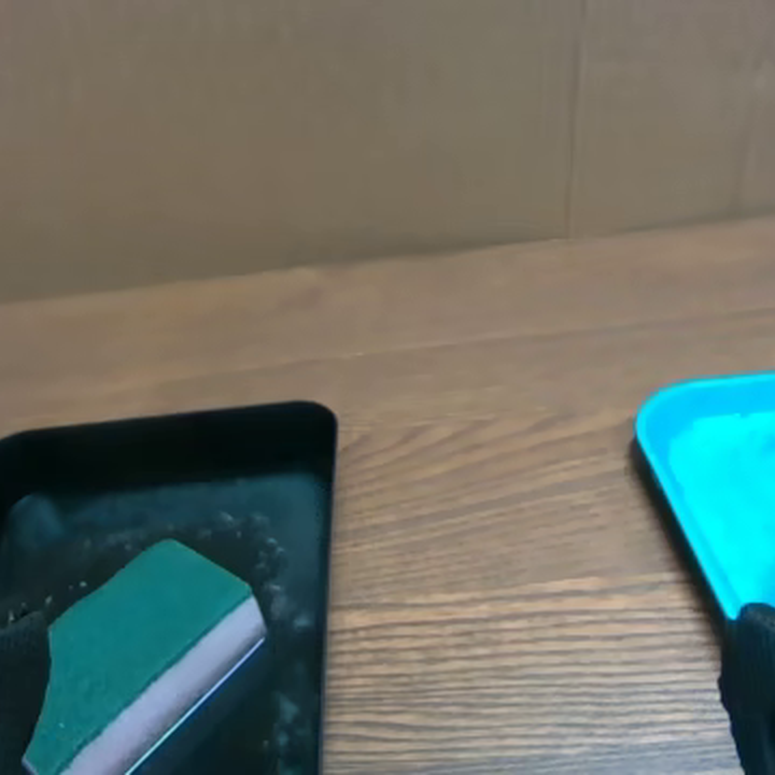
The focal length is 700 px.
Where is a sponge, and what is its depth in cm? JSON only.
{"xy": [156, 636], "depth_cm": 24.9}
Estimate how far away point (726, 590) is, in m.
0.261
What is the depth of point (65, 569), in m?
0.323
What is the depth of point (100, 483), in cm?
36.0
